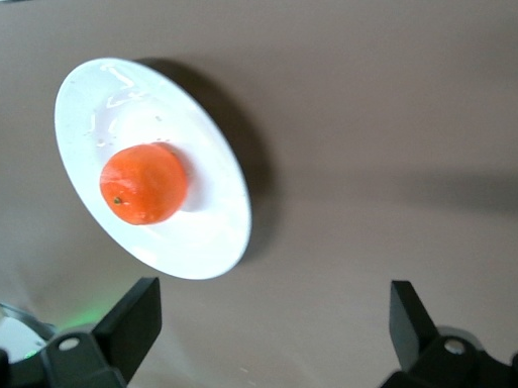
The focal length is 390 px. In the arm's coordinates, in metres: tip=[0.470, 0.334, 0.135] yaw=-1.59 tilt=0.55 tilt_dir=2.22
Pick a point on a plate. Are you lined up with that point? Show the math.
Plate: at (90, 105)
Going straight down, the gripper lands at: (373, 151)
Gap right in the image ~ -0.256 m
Gap up in the image ~ 0.009 m
Image right, in the arm's axes = (cos(yaw), sin(yaw)) = (cos(-1.59), sin(-1.59)) = (-0.019, -1.000)
Image up, in the arm's axes = (-sin(yaw), cos(yaw)) = (1.000, -0.019)
Move = gap right * image right + gap up * image up = -0.256 * (-0.019, -1.000) + 0.009 * (1.000, -0.019) = (0.014, 0.256) m
Target = tip + move = (0.470, 0.334) + (0.014, 0.256) = (0.484, 0.590) m
Length of the move = sqrt(0.014**2 + 0.256**2) = 0.256 m
Lined up (within 0.02 m)? 0.256 >= 0.02, so no
